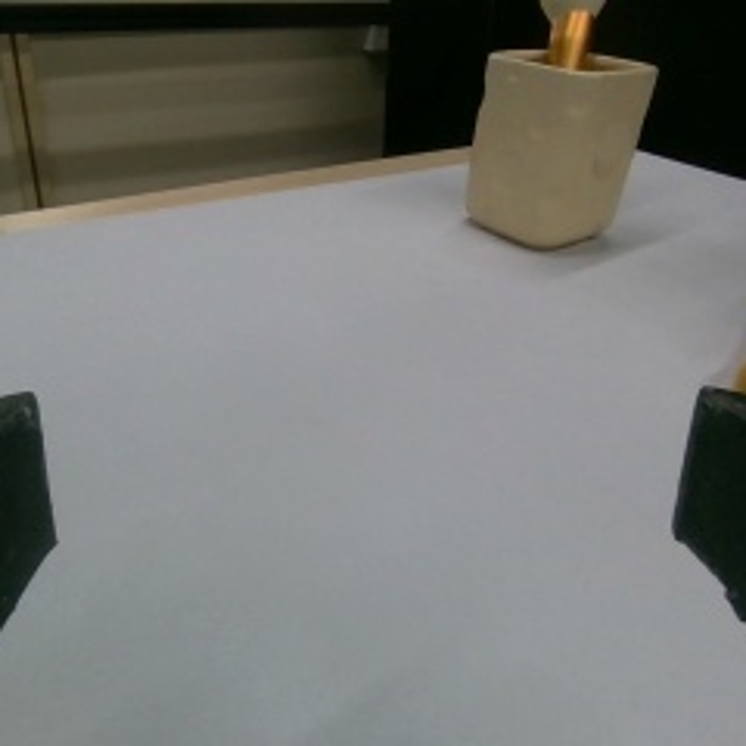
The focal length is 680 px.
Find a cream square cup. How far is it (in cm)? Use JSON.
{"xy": [564, 116], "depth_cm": 38.6}
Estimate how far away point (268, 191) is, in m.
0.520
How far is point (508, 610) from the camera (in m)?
0.199
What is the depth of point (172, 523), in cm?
22.3
